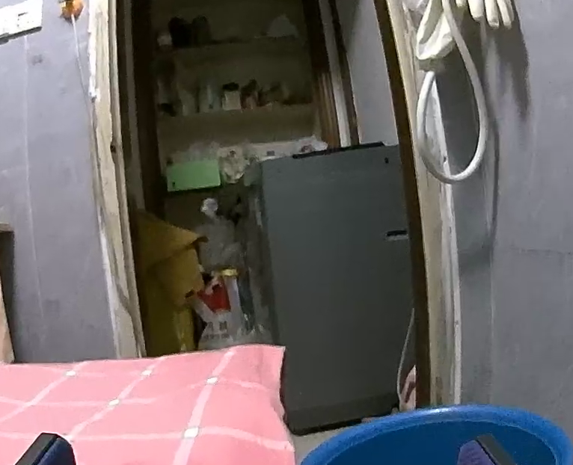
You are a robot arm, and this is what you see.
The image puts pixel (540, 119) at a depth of 0.758 m.
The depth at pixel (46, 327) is 0.883 m.
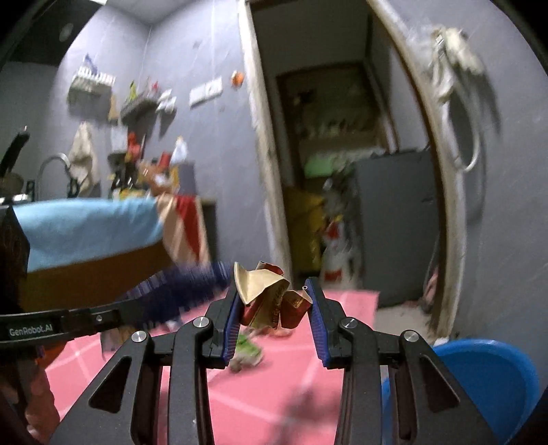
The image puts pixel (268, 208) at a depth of 0.774 m.
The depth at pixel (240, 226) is 0.810 m.
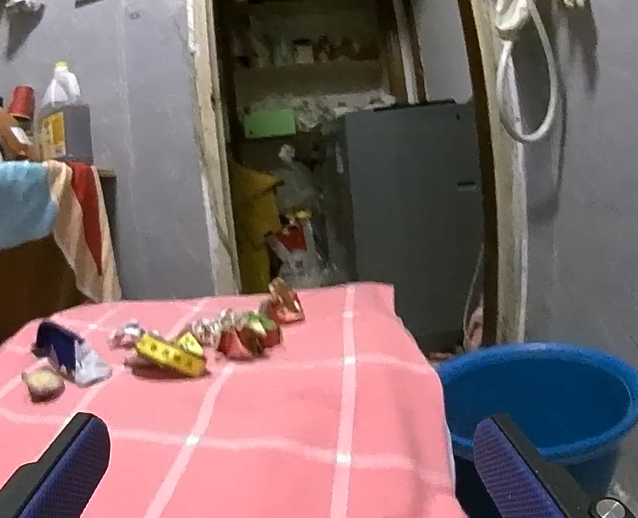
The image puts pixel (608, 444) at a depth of 0.298 m.
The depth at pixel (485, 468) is 0.101 m.
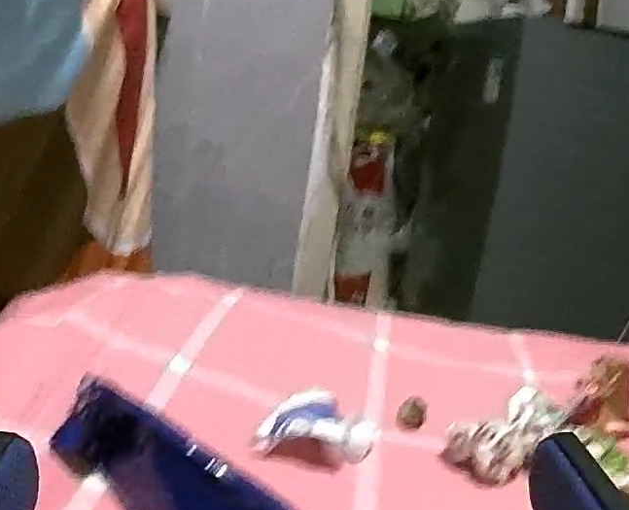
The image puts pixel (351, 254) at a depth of 1.729 m.
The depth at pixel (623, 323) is 1.252 m.
